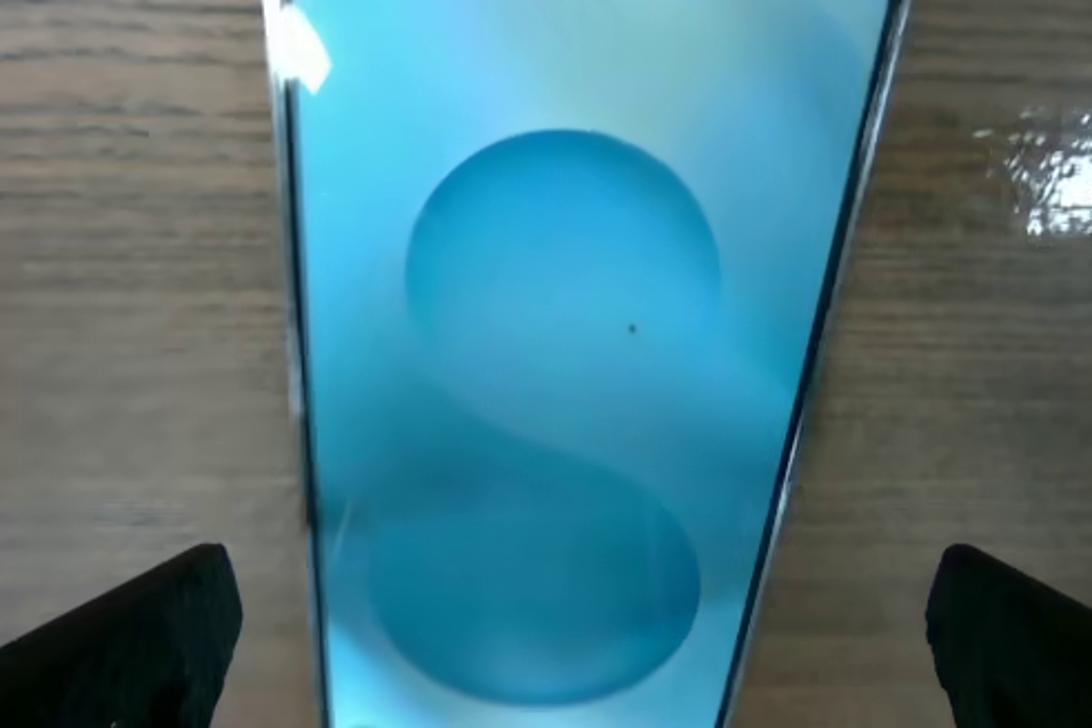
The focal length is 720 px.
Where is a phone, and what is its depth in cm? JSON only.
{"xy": [578, 98], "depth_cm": 8.6}
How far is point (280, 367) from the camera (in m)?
0.106
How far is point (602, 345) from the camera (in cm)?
9.7
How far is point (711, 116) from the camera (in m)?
0.088
